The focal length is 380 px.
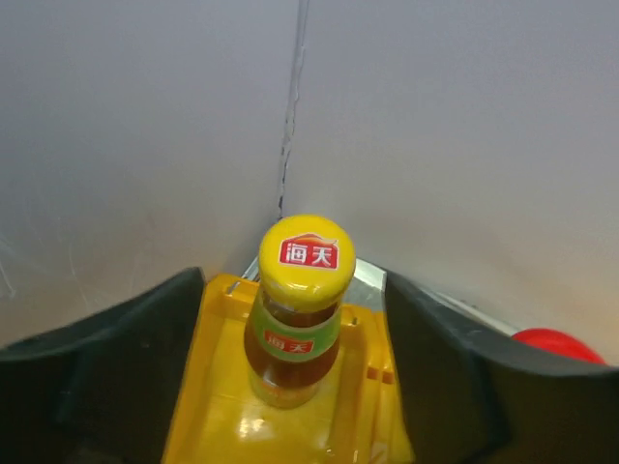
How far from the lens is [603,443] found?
0.150ft

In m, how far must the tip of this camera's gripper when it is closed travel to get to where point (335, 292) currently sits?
0.028

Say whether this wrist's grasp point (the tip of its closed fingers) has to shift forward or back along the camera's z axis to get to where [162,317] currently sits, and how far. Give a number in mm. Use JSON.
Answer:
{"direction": "back", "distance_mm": 35}

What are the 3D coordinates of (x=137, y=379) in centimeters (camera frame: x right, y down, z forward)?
(-4.4, 3.8, 9.8)

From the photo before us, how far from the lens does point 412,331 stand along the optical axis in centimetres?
11.3

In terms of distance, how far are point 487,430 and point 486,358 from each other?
1.2 centimetres

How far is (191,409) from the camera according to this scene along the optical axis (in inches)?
10.05

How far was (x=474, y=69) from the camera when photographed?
0.557 ft

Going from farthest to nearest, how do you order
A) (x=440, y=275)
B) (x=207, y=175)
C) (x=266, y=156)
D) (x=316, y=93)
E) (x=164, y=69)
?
(x=440, y=275)
(x=266, y=156)
(x=316, y=93)
(x=207, y=175)
(x=164, y=69)

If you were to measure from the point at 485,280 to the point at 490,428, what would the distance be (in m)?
0.249

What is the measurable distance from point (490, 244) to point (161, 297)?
217mm

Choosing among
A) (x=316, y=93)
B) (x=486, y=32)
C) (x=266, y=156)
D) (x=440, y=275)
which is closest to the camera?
(x=486, y=32)

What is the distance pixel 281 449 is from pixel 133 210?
202mm

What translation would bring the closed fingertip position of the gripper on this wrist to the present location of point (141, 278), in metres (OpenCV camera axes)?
(-0.073, 0.003, 0.030)

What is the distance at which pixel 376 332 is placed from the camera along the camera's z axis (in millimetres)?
247

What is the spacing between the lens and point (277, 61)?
191mm

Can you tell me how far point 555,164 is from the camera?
0.602ft

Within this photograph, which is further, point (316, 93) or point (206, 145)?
point (316, 93)

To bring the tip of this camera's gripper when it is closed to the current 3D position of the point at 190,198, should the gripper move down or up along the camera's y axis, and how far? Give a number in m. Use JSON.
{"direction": "up", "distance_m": 0.035}

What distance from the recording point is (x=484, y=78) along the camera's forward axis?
17.0 cm

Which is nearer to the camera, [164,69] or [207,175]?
[164,69]

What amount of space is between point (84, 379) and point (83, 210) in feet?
0.219

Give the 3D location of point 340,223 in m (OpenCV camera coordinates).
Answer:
(0.028, -0.009, 0.324)

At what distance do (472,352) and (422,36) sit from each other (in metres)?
0.150

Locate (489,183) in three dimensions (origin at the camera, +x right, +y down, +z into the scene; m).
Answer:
(0.103, -0.029, 0.213)

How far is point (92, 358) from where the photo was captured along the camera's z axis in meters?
0.077

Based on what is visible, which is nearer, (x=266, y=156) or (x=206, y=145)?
(x=206, y=145)
